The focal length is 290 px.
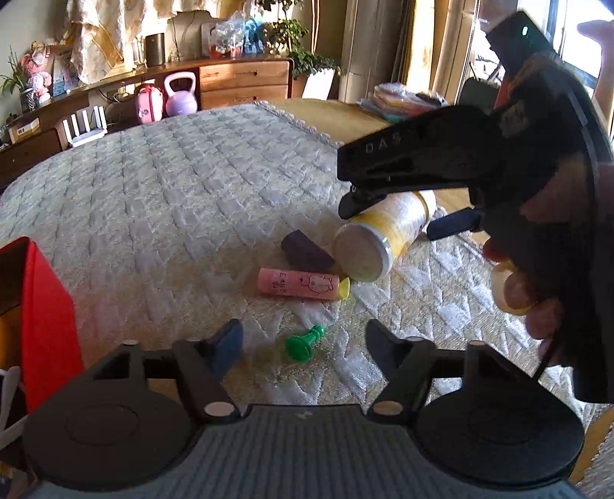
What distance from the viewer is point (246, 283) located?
0.197 m

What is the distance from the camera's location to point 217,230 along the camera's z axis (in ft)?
0.770

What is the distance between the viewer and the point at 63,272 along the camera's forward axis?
0.603ft

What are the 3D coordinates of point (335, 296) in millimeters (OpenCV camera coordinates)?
(20, 27, 185)

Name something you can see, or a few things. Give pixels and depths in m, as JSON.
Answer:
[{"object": "sideboard", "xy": [246, 83], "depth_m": 1.330}, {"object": "green peg", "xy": [304, 342], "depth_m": 0.155}, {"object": "quilted cloth", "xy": [184, 192], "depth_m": 0.274}]

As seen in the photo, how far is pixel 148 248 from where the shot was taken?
0.698ft

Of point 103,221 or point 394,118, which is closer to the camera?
point 103,221

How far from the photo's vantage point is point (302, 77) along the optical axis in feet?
4.679

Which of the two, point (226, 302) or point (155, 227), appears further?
point (155, 227)

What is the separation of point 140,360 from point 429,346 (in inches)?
3.84

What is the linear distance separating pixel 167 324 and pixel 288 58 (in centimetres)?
164.6

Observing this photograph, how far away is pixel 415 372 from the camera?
75 mm

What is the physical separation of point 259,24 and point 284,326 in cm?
190.5

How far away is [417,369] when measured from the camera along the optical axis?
0.253 ft

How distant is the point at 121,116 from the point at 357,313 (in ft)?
6.073

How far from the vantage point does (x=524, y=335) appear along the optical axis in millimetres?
174

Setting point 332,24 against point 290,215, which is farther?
point 332,24

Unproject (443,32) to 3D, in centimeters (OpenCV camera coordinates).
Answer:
(80.0, -129.2, 113.5)
